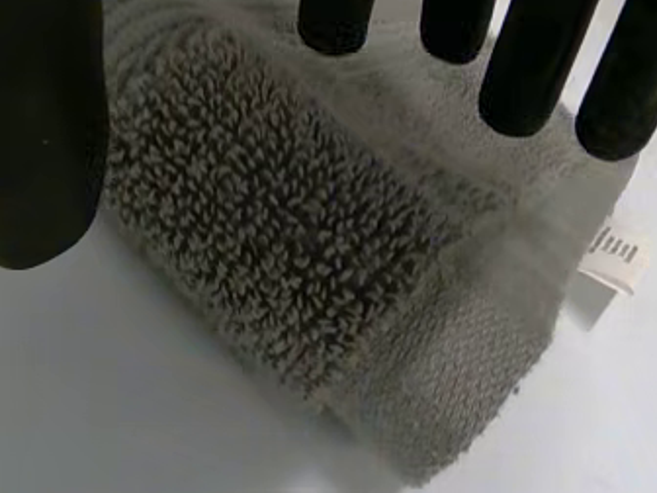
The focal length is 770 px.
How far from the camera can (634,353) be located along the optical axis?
0.734 feet

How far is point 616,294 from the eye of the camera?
24.0cm

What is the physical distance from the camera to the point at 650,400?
0.214m

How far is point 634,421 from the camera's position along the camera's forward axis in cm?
20.2
